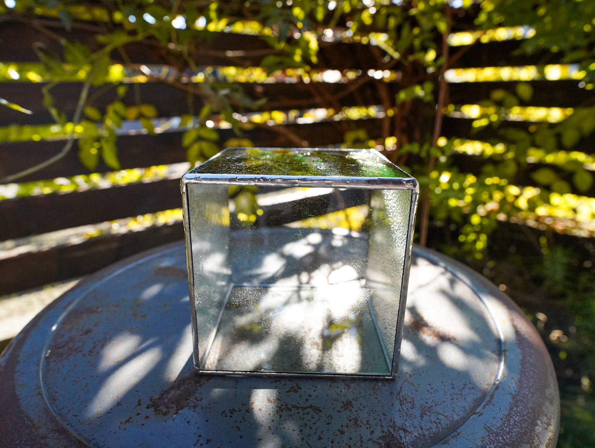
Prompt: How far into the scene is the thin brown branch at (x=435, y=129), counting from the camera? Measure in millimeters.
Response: 899 mm

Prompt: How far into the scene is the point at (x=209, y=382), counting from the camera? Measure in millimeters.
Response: 408 mm

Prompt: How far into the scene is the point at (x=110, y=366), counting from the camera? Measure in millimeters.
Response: 420 mm

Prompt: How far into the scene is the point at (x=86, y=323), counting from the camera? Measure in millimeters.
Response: 471 mm

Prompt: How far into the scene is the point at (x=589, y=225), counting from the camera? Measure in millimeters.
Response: 1012 mm

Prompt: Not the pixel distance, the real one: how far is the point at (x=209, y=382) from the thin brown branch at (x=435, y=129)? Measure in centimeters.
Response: 70.5 cm

